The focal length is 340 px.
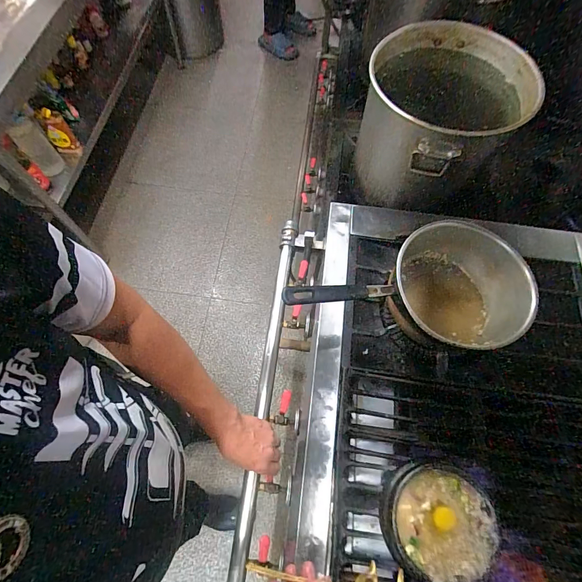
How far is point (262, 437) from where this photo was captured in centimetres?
56.1

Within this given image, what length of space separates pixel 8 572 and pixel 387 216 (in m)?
0.768

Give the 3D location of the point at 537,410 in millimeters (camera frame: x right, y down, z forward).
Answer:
(442, 216, 626)

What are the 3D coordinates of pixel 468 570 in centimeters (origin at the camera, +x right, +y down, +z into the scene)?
(24.0, 38.1, 46.6)

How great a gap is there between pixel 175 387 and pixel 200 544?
1007 millimetres

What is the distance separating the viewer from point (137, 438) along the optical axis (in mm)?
315

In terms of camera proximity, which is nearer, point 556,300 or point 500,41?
point 556,300

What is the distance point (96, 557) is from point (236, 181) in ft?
5.589

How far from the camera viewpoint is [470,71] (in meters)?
1.122

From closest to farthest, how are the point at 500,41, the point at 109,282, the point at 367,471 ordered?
1. the point at 109,282
2. the point at 367,471
3. the point at 500,41

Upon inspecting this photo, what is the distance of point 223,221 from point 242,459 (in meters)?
1.301

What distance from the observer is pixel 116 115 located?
1667 millimetres

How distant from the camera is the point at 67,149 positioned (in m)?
1.258

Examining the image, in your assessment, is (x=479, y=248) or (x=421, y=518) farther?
(x=479, y=248)

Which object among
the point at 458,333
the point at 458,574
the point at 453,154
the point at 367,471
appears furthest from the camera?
the point at 453,154

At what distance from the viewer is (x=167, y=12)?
6.049ft

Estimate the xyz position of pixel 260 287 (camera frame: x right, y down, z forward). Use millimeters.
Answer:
(-143, -18, 1530)

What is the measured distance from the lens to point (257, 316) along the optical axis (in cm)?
146.7

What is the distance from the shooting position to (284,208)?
67.15 inches

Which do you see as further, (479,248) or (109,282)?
(479,248)

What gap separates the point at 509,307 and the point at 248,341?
98.5cm

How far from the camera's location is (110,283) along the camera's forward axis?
0.371m

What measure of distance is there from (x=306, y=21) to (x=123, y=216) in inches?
66.17
